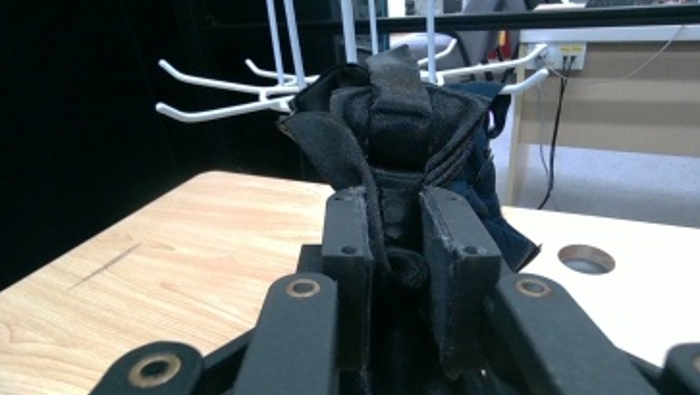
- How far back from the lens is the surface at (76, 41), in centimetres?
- Approximately 110 centimeters.
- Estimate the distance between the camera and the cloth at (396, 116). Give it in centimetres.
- Approximately 12 centimeters.
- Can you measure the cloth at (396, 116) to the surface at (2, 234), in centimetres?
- Approximately 123 centimeters.
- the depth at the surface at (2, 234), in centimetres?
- Approximately 101 centimeters.
